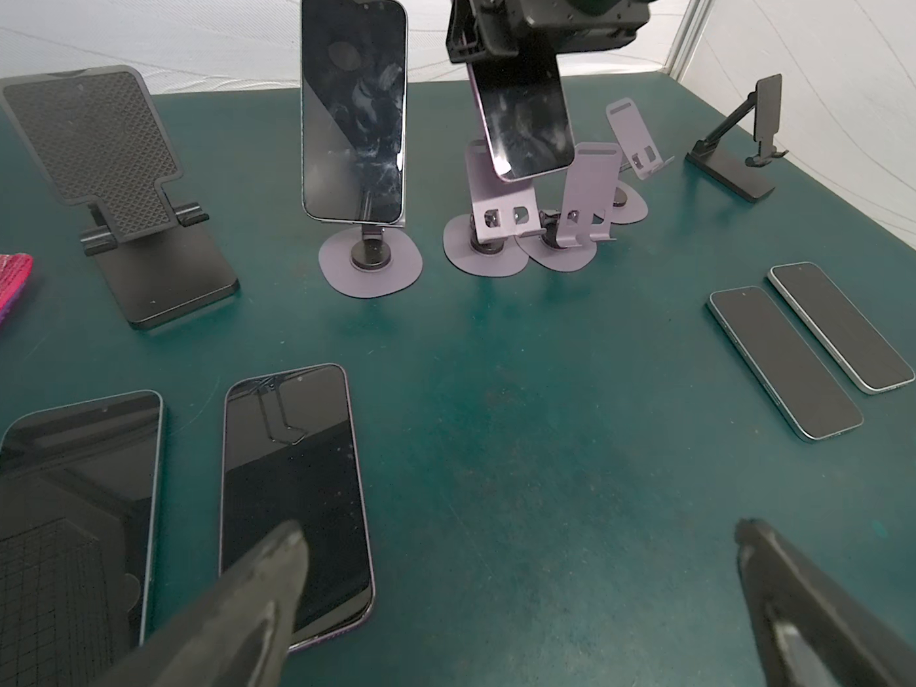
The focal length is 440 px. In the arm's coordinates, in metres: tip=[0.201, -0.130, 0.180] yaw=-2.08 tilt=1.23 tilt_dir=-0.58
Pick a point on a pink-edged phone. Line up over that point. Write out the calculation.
Pink-edged phone: pixel (524, 119)
Where the gripper would land: (445, 666)
Offset right in the picture ≈ 0.017 m
Offset up in the picture ≈ 0.285 m
Picture right, in the arm's axes = (cos(yaw), sin(yaw)) = (cos(-2.08), sin(-2.08)) = (-0.487, -0.873)
Picture up, in the arm's axes = (-sin(yaw), cos(yaw)) = (0.873, -0.487)
Move = offset right * picture right + offset up * picture up = 0.017 * (-0.487, -0.873) + 0.285 * (0.873, -0.487) = (0.241, -0.154) m
Goal = tip + move = (0.201, -0.130) + (0.241, -0.154) = (0.442, -0.284) m
Length of the move = sqrt(0.241^2 + (-0.154)^2) = 0.286 m
Already lined up (within 0.02 m)? 0.286 >= 0.02, so no
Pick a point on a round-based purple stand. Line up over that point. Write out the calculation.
Round-based purple stand: pixel (370, 258)
Where the gripper would land: (445, 666)
Offset right in the picture ≈ -0.092 m
Offset up in the picture ≈ 0.259 m
Picture right, in the arm's axes = (cos(yaw), sin(yaw)) = (cos(-2.08), sin(-2.08)) = (-0.487, -0.873)
Picture up, in the arm's axes = (-sin(yaw), cos(yaw)) = (0.873, -0.487)
Move = offset right * picture right + offset up * picture up = -0.092 * (-0.487, -0.873) + 0.259 * (0.873, -0.487) = (0.271, -0.046) m
Goal = tip + move = (0.201, -0.130) + (0.271, -0.046) = (0.472, -0.176) m
Length of the move = sqrt(0.271^2 + (-0.046)^2) = 0.275 m
Already lined up (within 0.02 m)? 0.275 >= 0.02, so no
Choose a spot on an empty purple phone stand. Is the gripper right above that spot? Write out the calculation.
Empty purple phone stand: pixel (495, 208)
Where the gripper would land: (445, 666)
Offset right in the picture ≈ 0.007 m
Offset up in the picture ≈ 0.281 m
Picture right, in the arm's axes = (cos(yaw), sin(yaw)) = (cos(-2.08), sin(-2.08)) = (-0.487, -0.873)
Picture up, in the arm's axes = (-sin(yaw), cos(yaw)) = (0.873, -0.487)
Move = offset right * picture right + offset up * picture up = 0.007 * (-0.487, -0.873) + 0.281 * (0.873, -0.487) = (0.242, -0.143) m
Goal = tip + move = (0.201, -0.130) + (0.242, -0.143) = (0.443, -0.273) m
Length of the move = sqrt(0.242^2 + (-0.143)^2) = 0.281 m
Lined up (within 0.02 m)? 0.281 >= 0.02, so no
